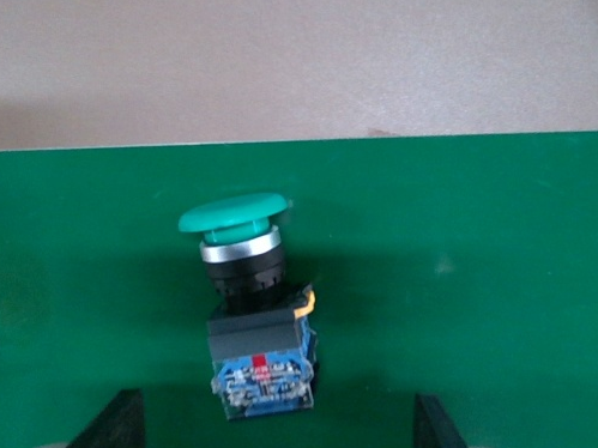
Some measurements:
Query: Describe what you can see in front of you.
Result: A push button switch with a broad rounded cap, a silver ring and a dark body with a blue part lies on a flat green surface. Beyond the green area is a plain pale pinkish-beige strip. Two dark, blurry shapes, probably your gripper's fingers, poke in at the bottom edge.
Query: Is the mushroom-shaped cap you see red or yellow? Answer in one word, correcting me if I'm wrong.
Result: Green
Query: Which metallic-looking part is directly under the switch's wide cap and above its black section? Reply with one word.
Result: Ring
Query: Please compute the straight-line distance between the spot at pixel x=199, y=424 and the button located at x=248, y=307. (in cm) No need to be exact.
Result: 7 centimeters
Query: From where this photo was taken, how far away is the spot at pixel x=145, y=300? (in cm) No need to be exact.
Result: 19 centimeters
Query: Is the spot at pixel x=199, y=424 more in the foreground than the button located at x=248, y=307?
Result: no
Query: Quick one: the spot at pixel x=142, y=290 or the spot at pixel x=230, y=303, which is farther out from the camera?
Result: the spot at pixel x=142, y=290
